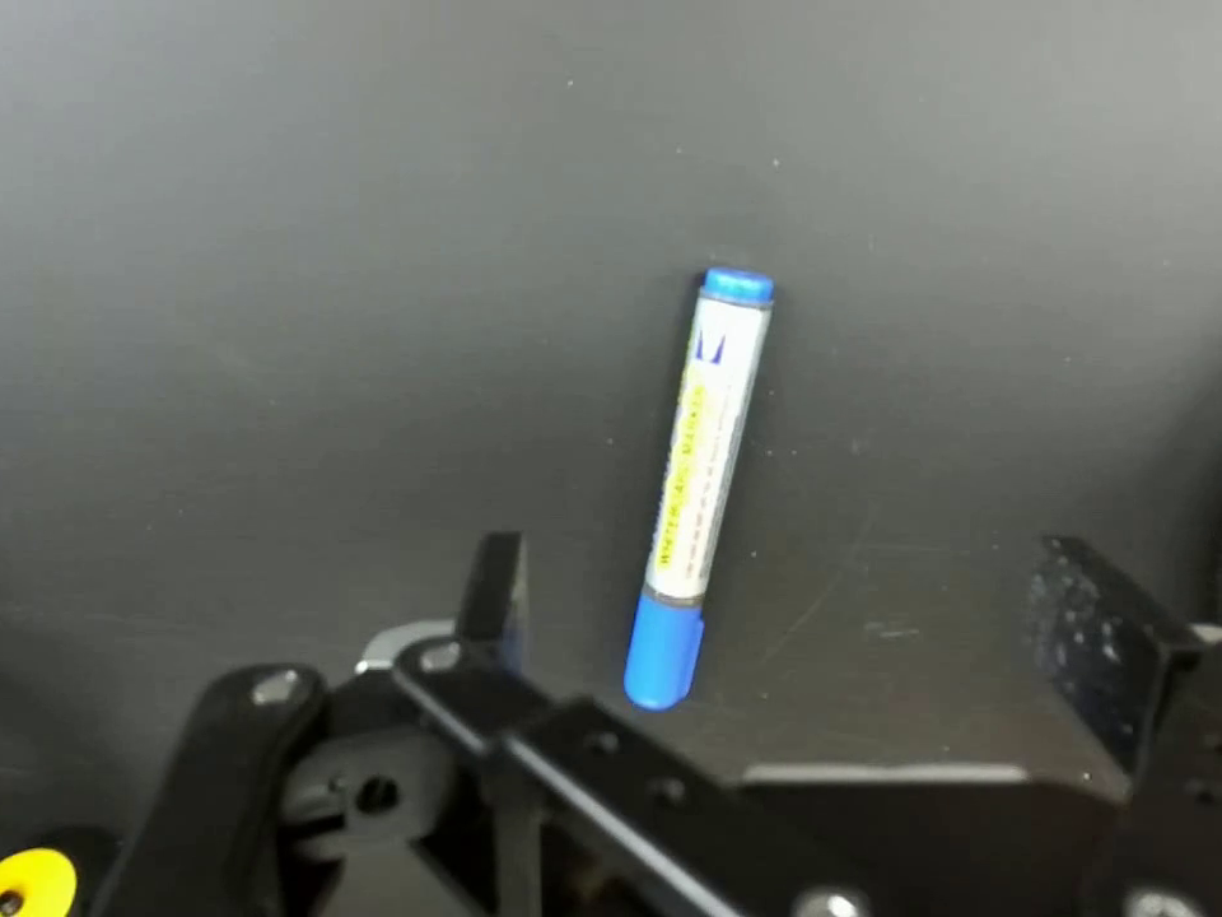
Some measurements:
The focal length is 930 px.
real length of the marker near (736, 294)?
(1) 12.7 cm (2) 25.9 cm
(1)
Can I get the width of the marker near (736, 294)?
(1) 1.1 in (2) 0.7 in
(2)
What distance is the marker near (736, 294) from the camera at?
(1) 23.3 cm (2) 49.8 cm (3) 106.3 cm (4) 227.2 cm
(1)
